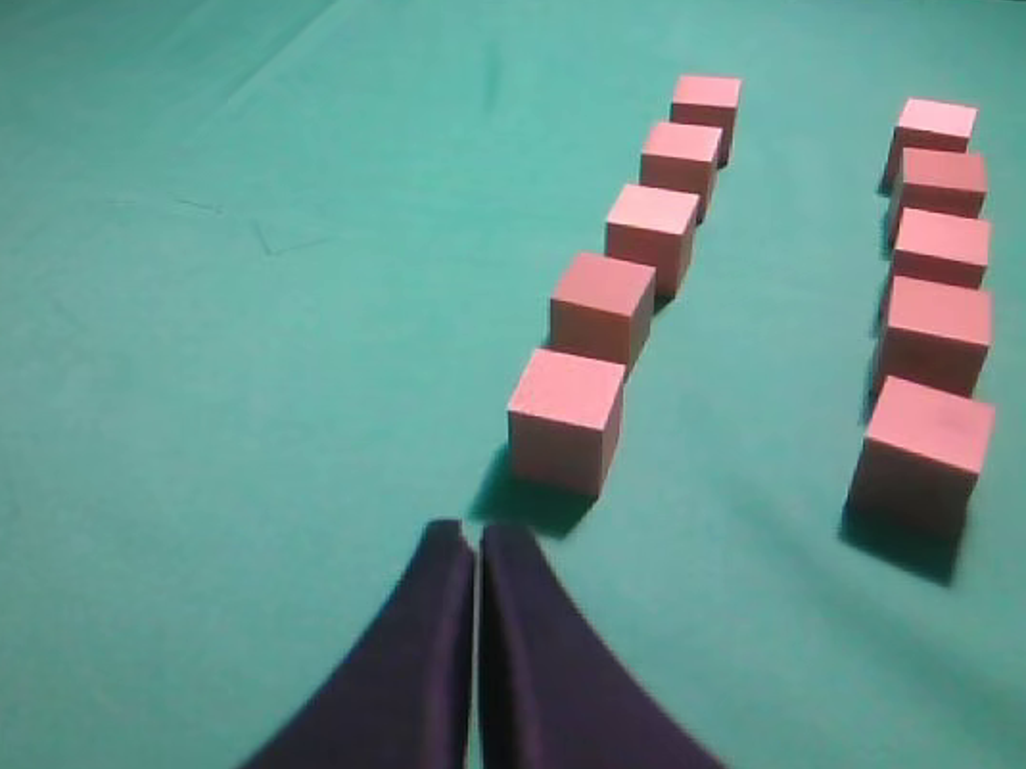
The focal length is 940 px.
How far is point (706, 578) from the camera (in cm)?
25.4
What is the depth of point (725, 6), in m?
0.570
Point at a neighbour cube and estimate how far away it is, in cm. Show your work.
Location: (927, 436)
Edges: (903, 521), (941, 392)
Size in the image = sqrt((941 - 903)^2 + (521 - 392)^2) = 134 px
Physical size ≈ 3.8 cm
Distance = focal length * physical size / size in the image = 940 * 3.8 / 134 = 26.7 cm
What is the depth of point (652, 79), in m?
0.498
